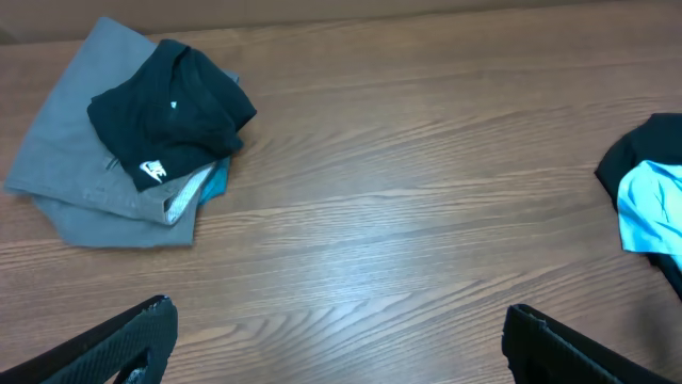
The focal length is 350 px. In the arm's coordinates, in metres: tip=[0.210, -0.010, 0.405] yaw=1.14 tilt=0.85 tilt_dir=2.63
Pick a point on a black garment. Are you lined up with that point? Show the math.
Black garment: pixel (168, 117)
Spot straight below the gripper: (313, 329)
Offset right in the picture ≈ -0.203 m
Offset up in the picture ≈ 0.259 m
Picture right, in the arm's axes = (cos(yaw), sin(yaw)) = (cos(1.14), sin(1.14)) = (0.418, 0.909)
Picture up, in the arm's axes = (-sin(yaw), cos(yaw)) = (-0.909, 0.418)
Move = offset right · picture right + offset up · picture up = -0.203 · (0.418, 0.909) + 0.259 · (-0.909, 0.418) = (-0.320, -0.076) m
Goal = tip + move = (0.210, -0.010) + (-0.320, -0.076) = (-0.110, -0.086) m
Distance to move = √((-0.320)² + (-0.076)²) = 0.329 m
Lined up (within 0.02 m)? 0.329 ≥ 0.02, so no
